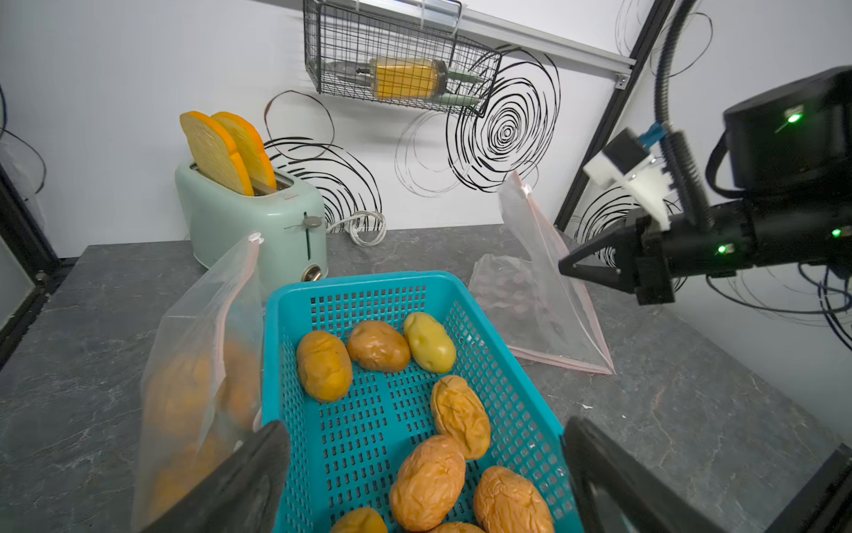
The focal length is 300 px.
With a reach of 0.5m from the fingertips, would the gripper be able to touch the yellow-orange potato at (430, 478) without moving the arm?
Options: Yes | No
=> Yes
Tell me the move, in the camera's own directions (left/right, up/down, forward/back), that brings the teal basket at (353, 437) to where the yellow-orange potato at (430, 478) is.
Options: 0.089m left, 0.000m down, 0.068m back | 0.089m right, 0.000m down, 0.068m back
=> 0.089m right, 0.000m down, 0.068m back
